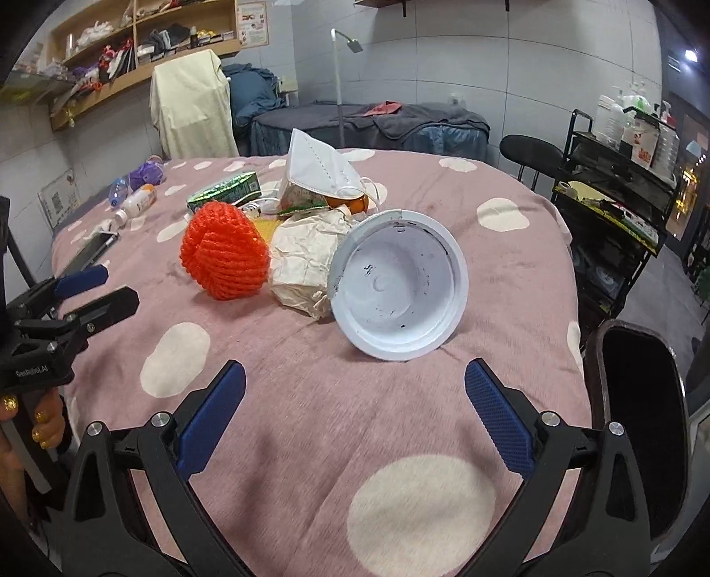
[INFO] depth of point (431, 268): 182 millimeters
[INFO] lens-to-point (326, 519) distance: 88 millimeters
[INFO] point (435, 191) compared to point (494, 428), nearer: Point (494, 428)
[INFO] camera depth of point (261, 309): 210 millimeters
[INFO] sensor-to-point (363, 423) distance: 126 millimeters
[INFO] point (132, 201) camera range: 489 millimeters
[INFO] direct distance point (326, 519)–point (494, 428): 82 millimeters
